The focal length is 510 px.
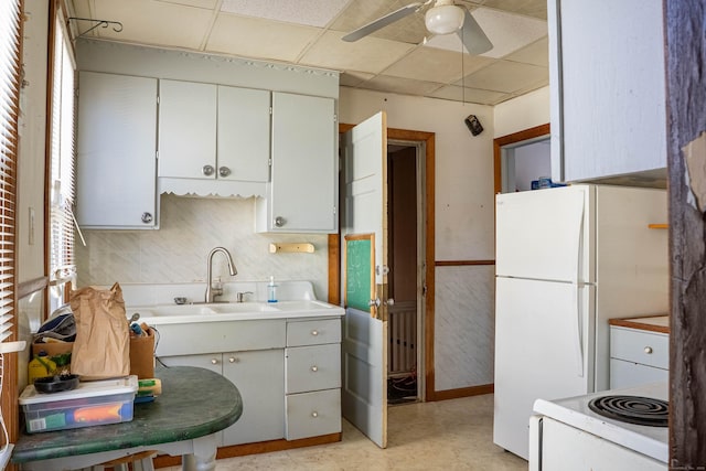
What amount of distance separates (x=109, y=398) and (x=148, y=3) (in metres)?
2.02

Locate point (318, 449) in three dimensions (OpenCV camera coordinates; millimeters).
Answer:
(-213, 1310, 3115)

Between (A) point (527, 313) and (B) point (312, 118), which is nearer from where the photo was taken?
(A) point (527, 313)

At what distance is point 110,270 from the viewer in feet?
10.5

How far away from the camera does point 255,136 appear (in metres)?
3.30

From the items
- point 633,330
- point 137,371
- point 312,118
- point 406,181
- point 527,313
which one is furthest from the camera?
point 406,181

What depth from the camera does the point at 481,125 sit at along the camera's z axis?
173 inches

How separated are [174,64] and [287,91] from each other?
2.35 ft

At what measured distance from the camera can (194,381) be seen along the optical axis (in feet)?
5.55

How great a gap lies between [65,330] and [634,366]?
2.45 metres

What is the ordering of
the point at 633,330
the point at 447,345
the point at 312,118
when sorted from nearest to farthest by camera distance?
the point at 633,330, the point at 312,118, the point at 447,345

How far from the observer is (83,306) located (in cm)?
141

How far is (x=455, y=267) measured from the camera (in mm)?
4258

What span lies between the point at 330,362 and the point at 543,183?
2.19m

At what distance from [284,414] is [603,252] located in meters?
2.03

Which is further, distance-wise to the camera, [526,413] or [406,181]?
[406,181]

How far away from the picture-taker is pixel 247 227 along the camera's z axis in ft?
11.7

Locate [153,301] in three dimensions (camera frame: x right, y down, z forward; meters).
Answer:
(-1.28, 0.43, 3.28)

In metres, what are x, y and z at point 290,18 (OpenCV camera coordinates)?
(-0.33, -1.14, 2.68)

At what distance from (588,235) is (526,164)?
231cm

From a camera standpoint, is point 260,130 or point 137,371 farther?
point 260,130

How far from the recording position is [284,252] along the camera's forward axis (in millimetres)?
3664

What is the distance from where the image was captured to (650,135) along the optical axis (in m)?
0.83
